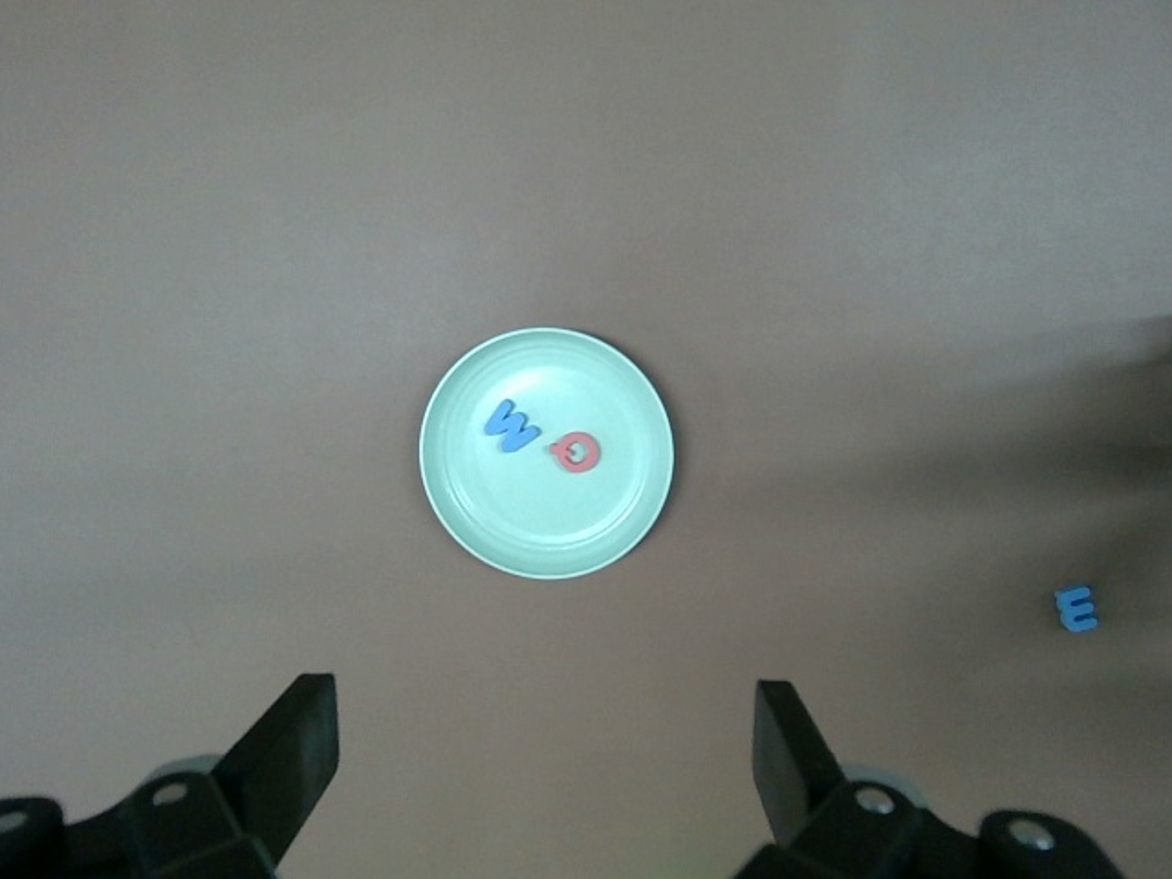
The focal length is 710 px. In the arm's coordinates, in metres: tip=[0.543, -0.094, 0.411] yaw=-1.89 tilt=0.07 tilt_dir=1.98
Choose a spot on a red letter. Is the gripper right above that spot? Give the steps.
Red letter: pixel (575, 455)
Where the gripper would land: (605, 455)
Offset right in the picture: about -0.023 m
Offset up in the picture: about 0.001 m
Picture right, in the arm's axes = (cos(yaw), sin(yaw)) = (cos(-1.89), sin(-1.89)) = (-0.314, -0.949)
Picture up, in the arm's axes = (-sin(yaw), cos(yaw)) = (0.949, -0.314)
Move = offset right * picture right + offset up * picture up = -0.023 * (-0.314, -0.949) + 0.001 * (0.949, -0.314) = (0.008, 0.022) m
Target = tip + move = (0.543, -0.094) + (0.008, 0.022) = (0.551, -0.072) m
Distance to move = sqrt(0.008^2 + 0.022^2) = 0.023 m
Lined up (within 0.02 m)? 0.023 >= 0.02, so no
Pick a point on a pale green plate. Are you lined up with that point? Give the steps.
Pale green plate: pixel (548, 520)
Where the gripper would land: (605, 455)
Offset right in the picture: about -0.048 m
Offset up in the picture: about -0.054 m
Picture right, in the arm's axes = (cos(yaw), sin(yaw)) = (cos(-1.89), sin(-1.89)) = (-0.314, -0.949)
Picture up, in the arm's axes = (-sin(yaw), cos(yaw)) = (0.949, -0.314)
Move = offset right * picture right + offset up * picture up = -0.048 * (-0.314, -0.949) + (-0.054) * (0.949, -0.314) = (-0.036, 0.063) m
Target = tip + move = (0.543, -0.094) + (-0.036, 0.063) = (0.507, -0.031) m
Distance to move = sqrt((-0.036)^2 + 0.063^2) = 0.073 m
Lined up (within 0.02 m)? 0.073 >= 0.02, so no
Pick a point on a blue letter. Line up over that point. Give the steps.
Blue letter: pixel (513, 427)
Where the gripper would land: (605, 455)
Offset right in the picture: about -0.073 m
Offset up in the picture: about 0.024 m
Picture right, in the arm's axes = (cos(yaw), sin(yaw)) = (cos(-1.89), sin(-1.89)) = (-0.314, -0.949)
Picture up, in the arm's axes = (-sin(yaw), cos(yaw)) = (0.949, -0.314)
Move = offset right * picture right + offset up * picture up = -0.073 * (-0.314, -0.949) + 0.024 * (0.949, -0.314) = (0.046, 0.062) m
Target = tip + move = (0.543, -0.094) + (0.046, 0.062) = (0.589, -0.032) m
Distance to move = sqrt(0.046^2 + 0.062^2) = 0.077 m
Lined up to begin with (within 0.02 m)? 0.077 >= 0.02, so no
